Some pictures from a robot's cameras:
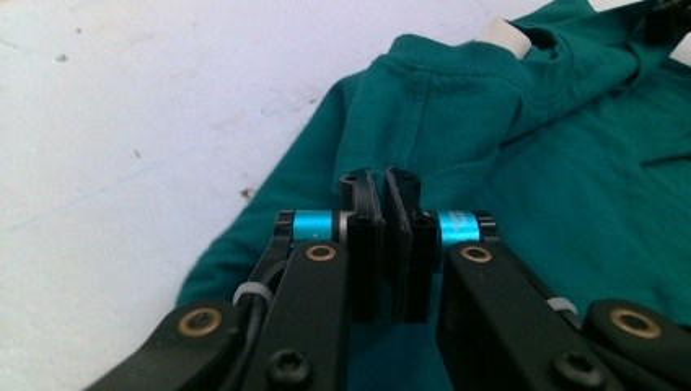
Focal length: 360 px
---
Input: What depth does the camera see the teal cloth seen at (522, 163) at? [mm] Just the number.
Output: 185
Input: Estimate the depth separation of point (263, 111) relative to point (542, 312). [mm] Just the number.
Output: 138
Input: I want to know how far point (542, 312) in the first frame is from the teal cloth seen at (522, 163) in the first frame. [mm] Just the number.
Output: 145
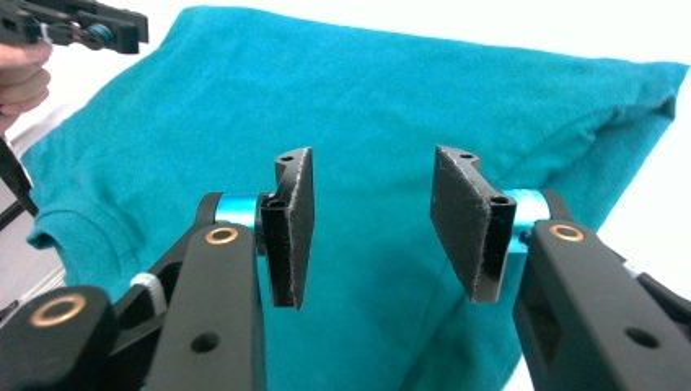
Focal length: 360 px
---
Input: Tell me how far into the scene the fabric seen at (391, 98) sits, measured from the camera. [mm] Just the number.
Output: 180
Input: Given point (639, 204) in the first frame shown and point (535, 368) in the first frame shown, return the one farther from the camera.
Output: point (639, 204) in the first frame shown
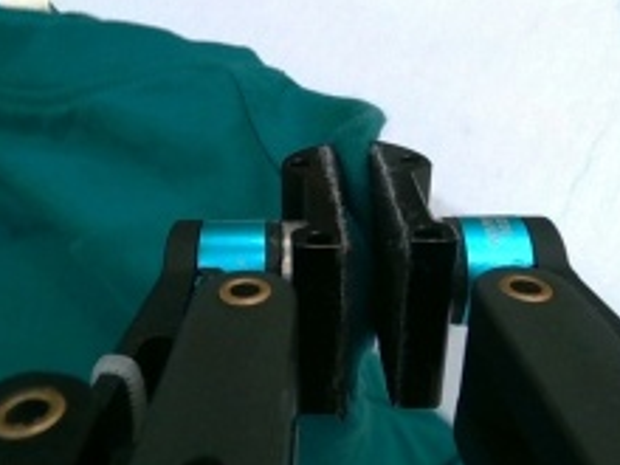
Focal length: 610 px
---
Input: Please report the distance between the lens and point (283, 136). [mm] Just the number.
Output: 160
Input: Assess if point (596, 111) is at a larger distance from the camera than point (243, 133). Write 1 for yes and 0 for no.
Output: 1
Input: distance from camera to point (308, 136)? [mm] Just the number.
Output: 158
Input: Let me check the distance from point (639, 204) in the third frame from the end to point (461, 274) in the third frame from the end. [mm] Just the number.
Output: 170
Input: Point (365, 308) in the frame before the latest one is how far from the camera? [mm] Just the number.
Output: 136
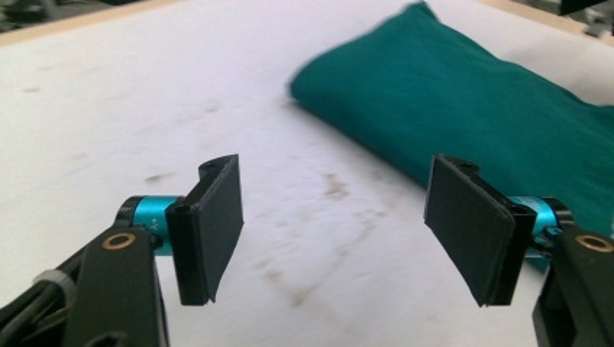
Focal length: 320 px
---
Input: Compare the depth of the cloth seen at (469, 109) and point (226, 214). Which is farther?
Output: cloth seen at (469, 109)
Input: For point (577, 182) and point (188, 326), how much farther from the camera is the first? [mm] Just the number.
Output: 61
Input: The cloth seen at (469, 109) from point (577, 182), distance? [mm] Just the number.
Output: 85
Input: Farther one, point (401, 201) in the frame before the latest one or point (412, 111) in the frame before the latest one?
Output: point (412, 111) in the frame before the latest one
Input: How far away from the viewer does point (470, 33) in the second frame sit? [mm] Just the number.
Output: 194
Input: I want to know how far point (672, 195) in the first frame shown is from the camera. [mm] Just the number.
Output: 187
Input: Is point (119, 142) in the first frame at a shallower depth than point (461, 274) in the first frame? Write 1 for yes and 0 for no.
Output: 0
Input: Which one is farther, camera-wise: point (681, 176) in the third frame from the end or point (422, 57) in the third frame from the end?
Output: point (422, 57) in the third frame from the end
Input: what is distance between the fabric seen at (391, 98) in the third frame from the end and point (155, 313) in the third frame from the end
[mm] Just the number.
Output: 146
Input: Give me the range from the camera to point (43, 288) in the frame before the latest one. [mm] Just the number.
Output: 222
